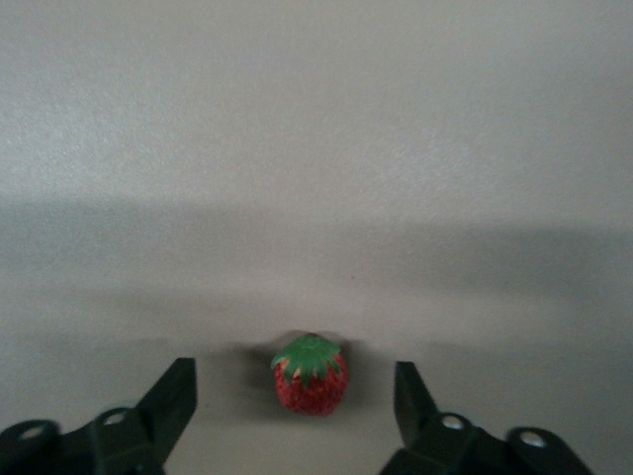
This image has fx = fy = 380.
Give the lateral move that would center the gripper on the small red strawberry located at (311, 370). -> Should be 0.3 inches to the right.
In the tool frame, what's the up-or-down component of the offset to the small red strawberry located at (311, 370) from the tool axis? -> 0.4 inches up in the tool frame.
